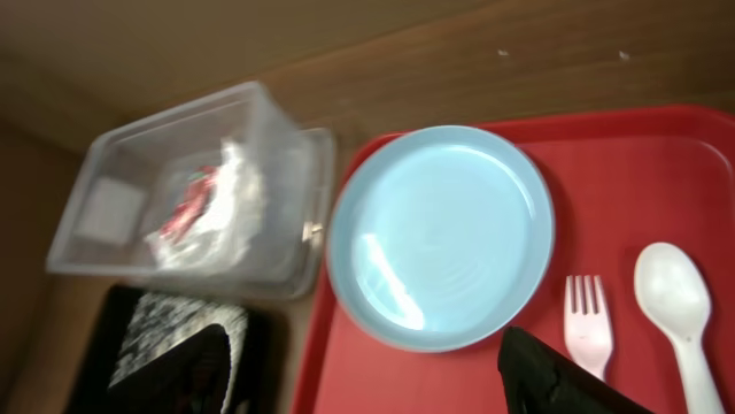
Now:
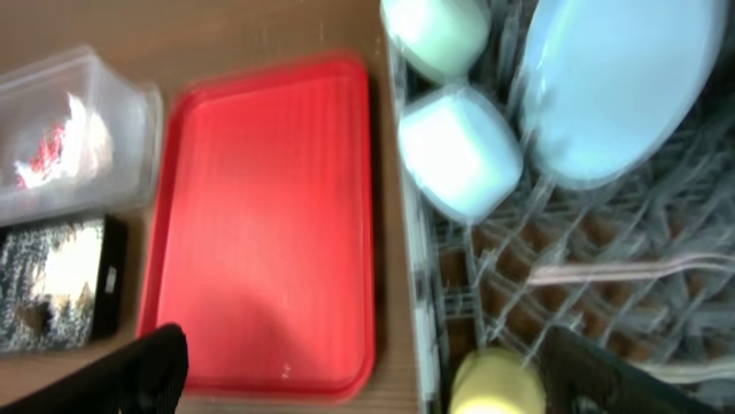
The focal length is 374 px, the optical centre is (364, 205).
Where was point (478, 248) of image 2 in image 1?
out of view
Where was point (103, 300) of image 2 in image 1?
out of view
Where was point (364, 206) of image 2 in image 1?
out of view
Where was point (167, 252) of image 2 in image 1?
[320, 391]
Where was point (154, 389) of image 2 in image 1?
on the gripper
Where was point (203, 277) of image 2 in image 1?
out of view
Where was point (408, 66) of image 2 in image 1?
out of view
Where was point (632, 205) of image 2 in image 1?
out of view
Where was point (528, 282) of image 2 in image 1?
out of view
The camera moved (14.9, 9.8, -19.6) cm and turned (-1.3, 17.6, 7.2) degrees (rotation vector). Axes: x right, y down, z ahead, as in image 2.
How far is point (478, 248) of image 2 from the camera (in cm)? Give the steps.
Match in image 1: out of view, so can't triangulate
Depth ≈ 38.2 cm
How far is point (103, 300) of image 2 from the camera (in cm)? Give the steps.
Match in image 1: out of view, so can't triangulate
Depth ≈ 46.7 cm
